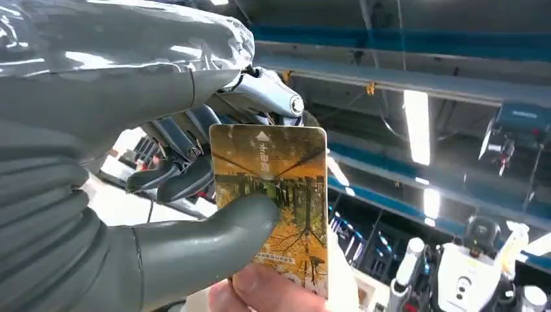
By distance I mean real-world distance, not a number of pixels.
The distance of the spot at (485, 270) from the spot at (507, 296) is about 0.16 meters.
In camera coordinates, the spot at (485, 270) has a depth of 1.47 meters.
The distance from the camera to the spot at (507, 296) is 1.44 meters.
